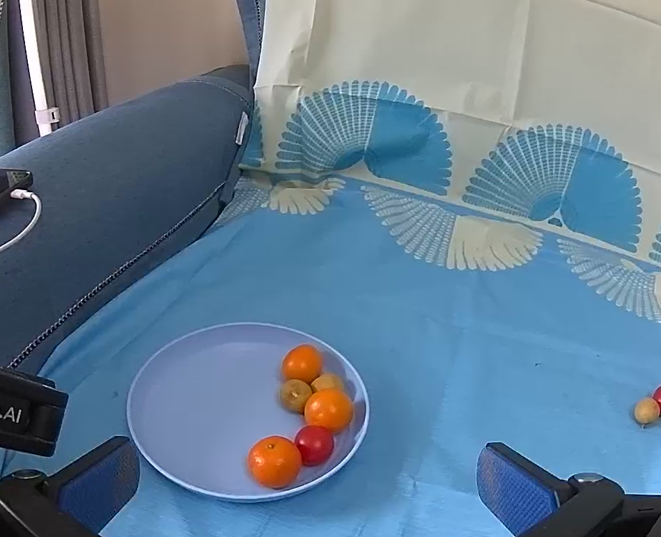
Can you tell how far the spot at pixel (160,373) is from the camera? In centimeters, please. Use a full sentence.

The spot at pixel (160,373) lies at roughly 42.5 centimetres from the camera.

Depth reading at the spot at pixel (182,189)? In centimeters, please. Use a full sentence.

From the look of it, the spot at pixel (182,189) is 62.9 centimetres from the camera.

Range to the spot at pixel (437,78)? In centimeters, please. Use a full sentence.

The spot at pixel (437,78) lies at roughly 68.8 centimetres from the camera.

For the spot at pixel (200,532) and the spot at pixel (135,161), whose distance to the camera is larger? Use a full sentence.

Comparing how far the spot at pixel (200,532) and the spot at pixel (135,161) are from the camera, the farther is the spot at pixel (135,161).

Distance from camera to the spot at pixel (51,25) minus distance to the spot at pixel (530,184): what is it? In centimeters, please. Use a full sentence.

The additional distance from the camera to the spot at pixel (51,25), beyond the spot at pixel (530,184), is 15.1 centimetres.

How far from the spot at pixel (182,189) is the spot at pixel (200,532)? In centimeters, please. Use a full sentence.

The distance from the spot at pixel (200,532) to the spot at pixel (182,189) is 43.1 centimetres.

how far is it the spot at pixel (160,373) to the spot at pixel (135,161)
In centimeters, please. Use a full sentence.

The spot at pixel (160,373) and the spot at pixel (135,161) sit about 26.1 centimetres from each other.

